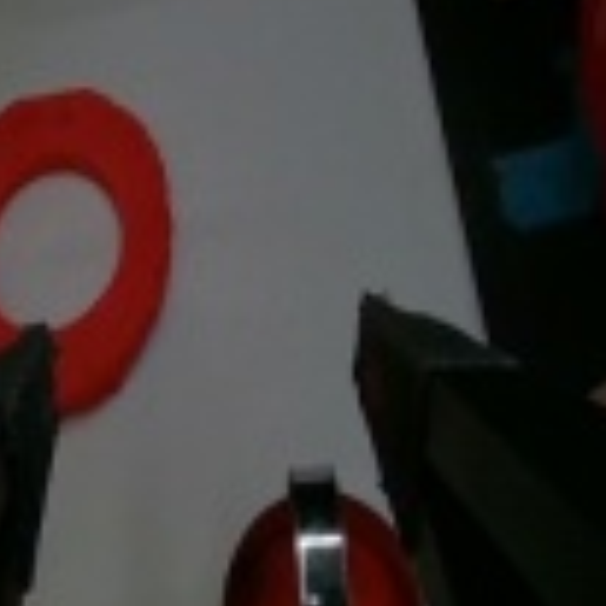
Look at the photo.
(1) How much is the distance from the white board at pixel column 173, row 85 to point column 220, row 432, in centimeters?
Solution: 12
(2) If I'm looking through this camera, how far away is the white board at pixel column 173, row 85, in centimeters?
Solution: 38
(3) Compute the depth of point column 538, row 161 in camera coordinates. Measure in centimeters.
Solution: 36
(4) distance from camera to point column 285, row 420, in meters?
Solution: 0.32
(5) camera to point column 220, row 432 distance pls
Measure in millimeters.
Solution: 322
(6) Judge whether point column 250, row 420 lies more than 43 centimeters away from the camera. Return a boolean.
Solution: false
